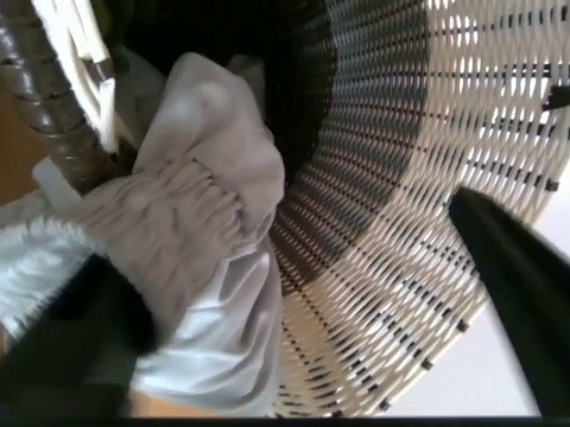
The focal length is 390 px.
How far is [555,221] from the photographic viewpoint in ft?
2.061

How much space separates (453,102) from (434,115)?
24 millimetres

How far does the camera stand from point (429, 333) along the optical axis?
31.7 centimetres

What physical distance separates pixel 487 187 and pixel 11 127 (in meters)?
0.522

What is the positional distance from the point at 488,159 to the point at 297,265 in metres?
0.226

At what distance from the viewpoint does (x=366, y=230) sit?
41.3cm

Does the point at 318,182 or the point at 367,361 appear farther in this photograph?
the point at 318,182

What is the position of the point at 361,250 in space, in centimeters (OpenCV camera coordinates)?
(8.0, 3.9, 40.6)

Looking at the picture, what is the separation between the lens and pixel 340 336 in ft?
1.203

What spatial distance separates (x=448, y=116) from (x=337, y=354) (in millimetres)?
241

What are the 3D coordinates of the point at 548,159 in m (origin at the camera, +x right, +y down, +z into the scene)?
(0.187, -0.038, 0.273)

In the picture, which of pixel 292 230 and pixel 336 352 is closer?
pixel 336 352

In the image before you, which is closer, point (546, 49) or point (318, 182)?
point (546, 49)

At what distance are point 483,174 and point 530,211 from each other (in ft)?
0.169

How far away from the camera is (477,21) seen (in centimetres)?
30.9

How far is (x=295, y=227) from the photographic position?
48.2cm

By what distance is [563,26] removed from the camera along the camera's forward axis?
0.827 ft

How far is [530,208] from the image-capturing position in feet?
0.929

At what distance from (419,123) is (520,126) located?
0.347 feet

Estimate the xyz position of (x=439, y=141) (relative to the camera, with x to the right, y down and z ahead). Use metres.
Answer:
(0.147, -0.068, 0.365)

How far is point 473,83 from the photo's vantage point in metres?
0.329
